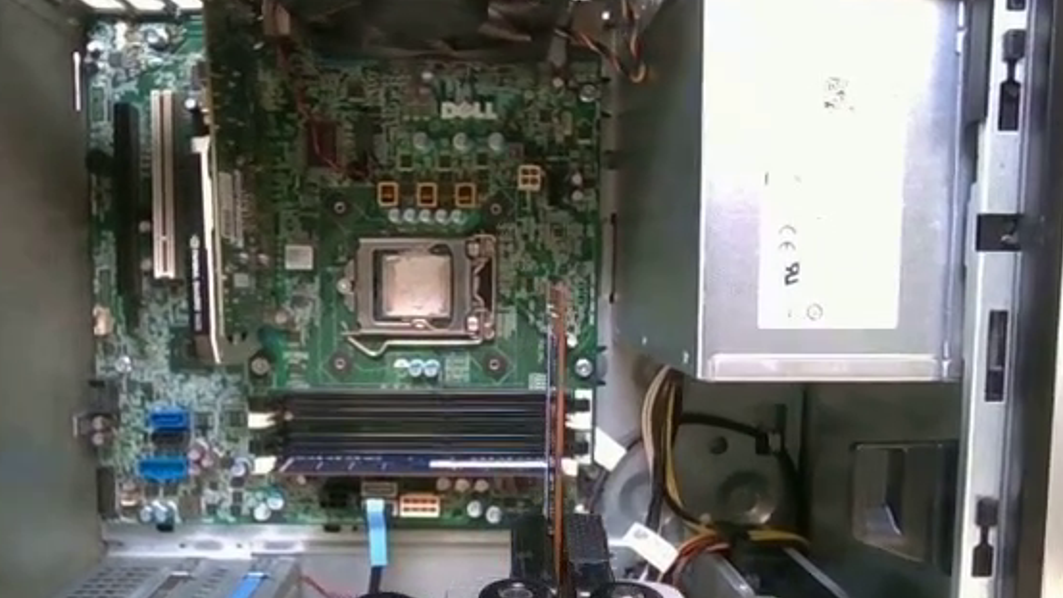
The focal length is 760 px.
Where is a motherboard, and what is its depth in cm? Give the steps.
Location: (337, 241)
Edge pixels: (94, 249), (599, 257)
Apparent span = sqrt((599 - 94)^2 + (257 - 249)^2) = 505 px
Physical span ≈ 24.4 cm
Depth = focal length * physical span / apparent span = 760 * 24.4 / 505 = 36.7 cm
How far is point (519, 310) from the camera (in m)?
0.37
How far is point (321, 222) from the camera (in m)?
0.37
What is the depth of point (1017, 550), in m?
0.22
